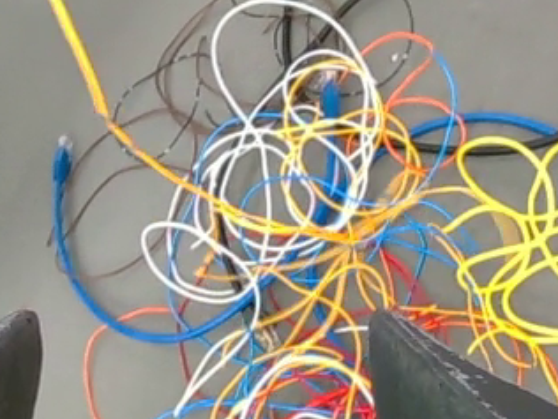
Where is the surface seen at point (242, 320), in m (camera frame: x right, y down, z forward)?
(-0.026, 0.077, 0.480)

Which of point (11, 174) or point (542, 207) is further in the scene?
point (11, 174)

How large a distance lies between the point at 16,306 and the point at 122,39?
257 millimetres

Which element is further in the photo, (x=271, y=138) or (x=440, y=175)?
(x=271, y=138)

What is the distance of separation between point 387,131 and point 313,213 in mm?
77

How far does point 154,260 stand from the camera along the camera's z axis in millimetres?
522

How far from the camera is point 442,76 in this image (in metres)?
0.513

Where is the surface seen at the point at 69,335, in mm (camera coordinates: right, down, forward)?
(-161, 96, 517)

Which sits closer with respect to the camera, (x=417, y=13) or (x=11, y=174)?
(x=417, y=13)

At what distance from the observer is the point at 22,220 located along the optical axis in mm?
577

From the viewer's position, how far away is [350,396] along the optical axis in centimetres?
41.0

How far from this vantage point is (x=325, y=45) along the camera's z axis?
55.4cm

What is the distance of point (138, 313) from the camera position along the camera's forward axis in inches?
19.94

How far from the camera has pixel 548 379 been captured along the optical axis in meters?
0.410

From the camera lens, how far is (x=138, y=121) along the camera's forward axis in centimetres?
58.2

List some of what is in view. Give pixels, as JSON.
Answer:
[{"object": "yellow cable", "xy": [64, 22]}]

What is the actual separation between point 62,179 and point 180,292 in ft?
0.514

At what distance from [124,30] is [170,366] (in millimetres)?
318
